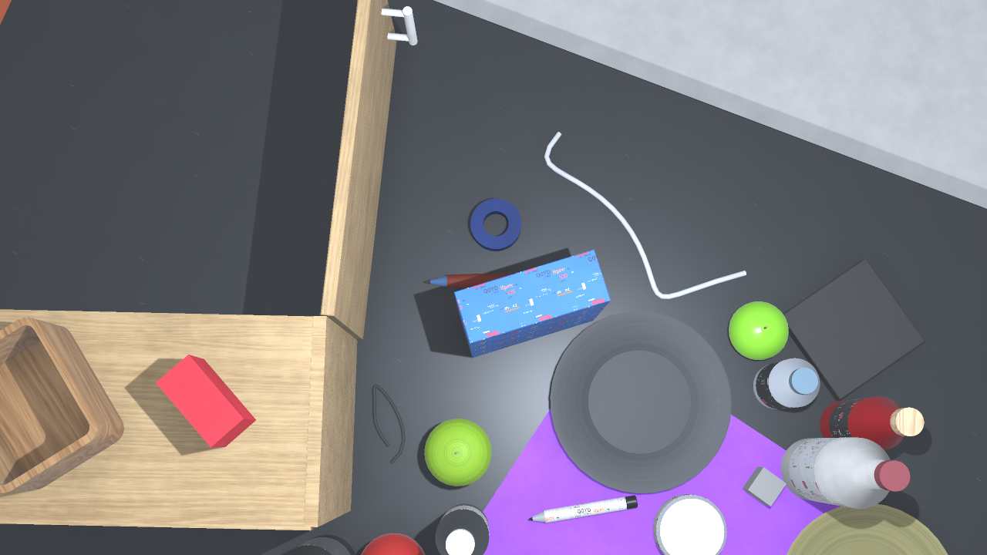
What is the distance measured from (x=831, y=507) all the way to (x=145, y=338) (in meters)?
0.840

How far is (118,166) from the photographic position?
59.16 inches

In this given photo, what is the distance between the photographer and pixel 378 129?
1.416 m

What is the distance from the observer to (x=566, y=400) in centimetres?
145.0

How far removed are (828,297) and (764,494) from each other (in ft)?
0.844

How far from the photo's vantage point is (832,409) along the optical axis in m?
1.428

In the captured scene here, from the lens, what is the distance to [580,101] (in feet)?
4.977

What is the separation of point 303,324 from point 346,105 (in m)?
0.234

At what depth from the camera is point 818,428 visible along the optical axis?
1.460 m

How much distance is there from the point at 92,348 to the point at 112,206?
356 mm

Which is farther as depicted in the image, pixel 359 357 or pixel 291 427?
pixel 359 357

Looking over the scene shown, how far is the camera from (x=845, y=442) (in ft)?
4.160

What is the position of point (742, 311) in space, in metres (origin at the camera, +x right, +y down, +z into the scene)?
(0.304, 0.041, 1.430)

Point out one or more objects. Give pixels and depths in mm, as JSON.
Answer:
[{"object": "plate", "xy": [641, 401], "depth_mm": 1459}, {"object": "block", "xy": [206, 401], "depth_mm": 1119}]

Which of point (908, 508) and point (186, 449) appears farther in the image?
point (908, 508)

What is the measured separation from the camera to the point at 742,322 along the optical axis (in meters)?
1.420

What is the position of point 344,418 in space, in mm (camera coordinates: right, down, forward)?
(-173, 164, 1358)
